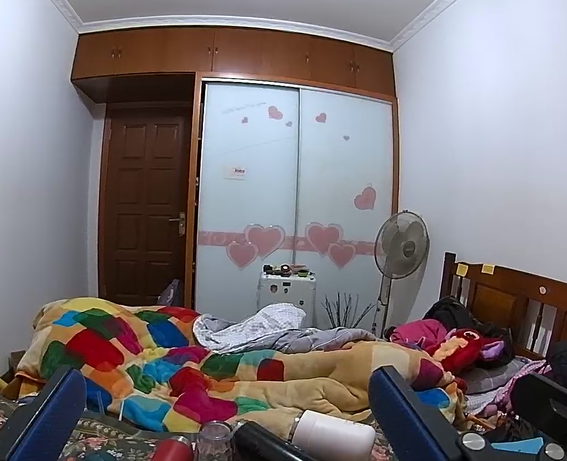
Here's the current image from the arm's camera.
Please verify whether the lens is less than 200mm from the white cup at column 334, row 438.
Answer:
No
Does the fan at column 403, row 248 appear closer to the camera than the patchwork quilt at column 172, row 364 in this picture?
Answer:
No
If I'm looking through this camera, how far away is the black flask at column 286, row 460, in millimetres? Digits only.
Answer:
424
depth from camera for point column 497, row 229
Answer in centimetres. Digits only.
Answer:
146.4
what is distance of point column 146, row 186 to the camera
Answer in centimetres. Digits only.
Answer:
287.1
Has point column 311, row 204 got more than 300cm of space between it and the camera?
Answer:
No
